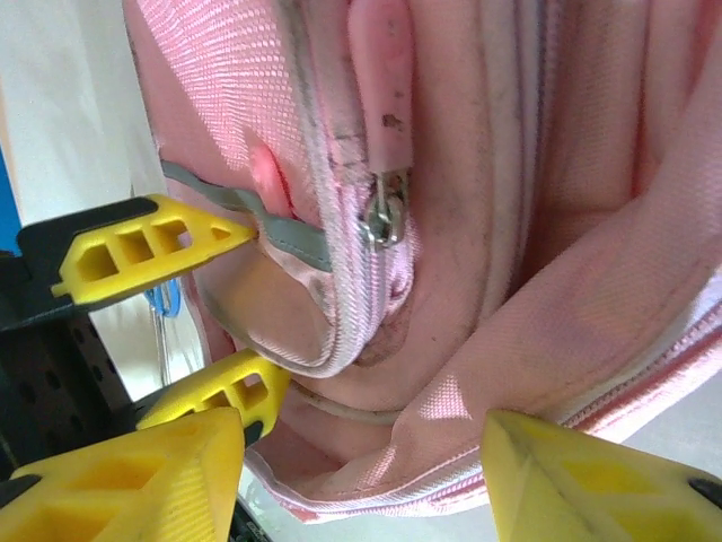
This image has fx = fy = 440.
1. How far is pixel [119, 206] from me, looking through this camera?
14.4 centimeters.
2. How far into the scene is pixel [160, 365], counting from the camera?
67.8 centimeters.
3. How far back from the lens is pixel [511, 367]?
9.1 centimeters.
